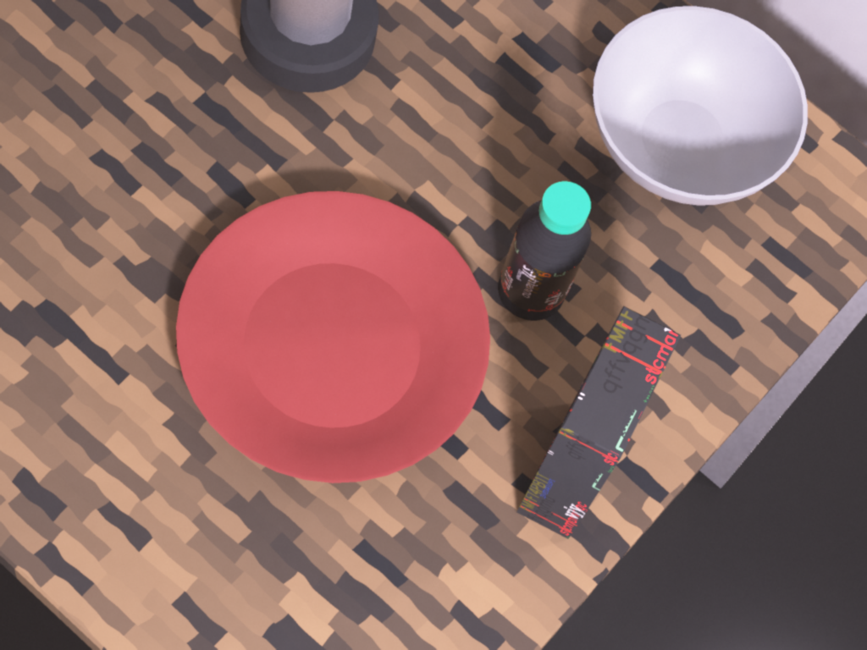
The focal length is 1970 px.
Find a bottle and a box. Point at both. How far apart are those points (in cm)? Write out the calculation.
Bottle: at (546, 252), depth ≈ 123.2 cm
Box: at (599, 422), depth ≈ 112.1 cm
Difference in the image plane ≈ 10.3 cm
Depth difference = 123.2 - 112.1 = 11.1 cm
Straight-line distance = √(difference in the image plane² + depth difference²) = √(10.3² + 11.1²) = 15.1 cm
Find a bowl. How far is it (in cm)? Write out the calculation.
Location: (698, 105)
Edges: (594, 110), (806, 100)
Size in the image = √((806 - 594)² + (110 - 100)²) = 212 px
Actual size ≈ 14.4 cm
Distance from the camera = focal length × actual size / size in the image = 1970 × 14.4 / 212 = 133.8 cm
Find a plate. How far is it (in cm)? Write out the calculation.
Location: (333, 337)
Edges: (177, 337), (489, 337)
Size in the image = 489 - 177 = 312 px
Actual size ≈ 20.3 cm
Distance from the camera = focal length × actual size / size in the image = 1970 × 20.3 / 312 = 128.2 cm
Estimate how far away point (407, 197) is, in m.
1.35
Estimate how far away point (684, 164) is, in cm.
137.8
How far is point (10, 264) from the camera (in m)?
1.30
